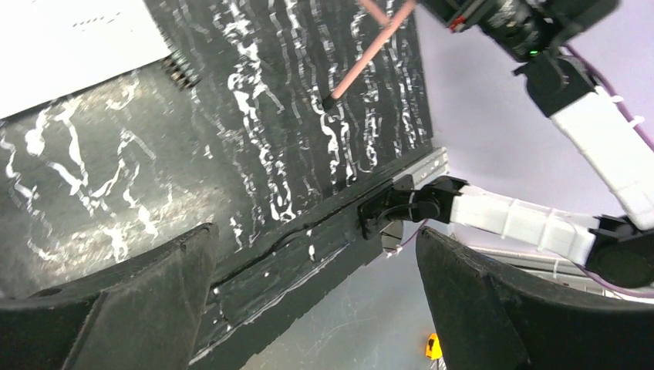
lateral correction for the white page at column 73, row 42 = left
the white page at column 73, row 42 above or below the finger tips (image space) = above
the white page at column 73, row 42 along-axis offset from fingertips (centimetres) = 19
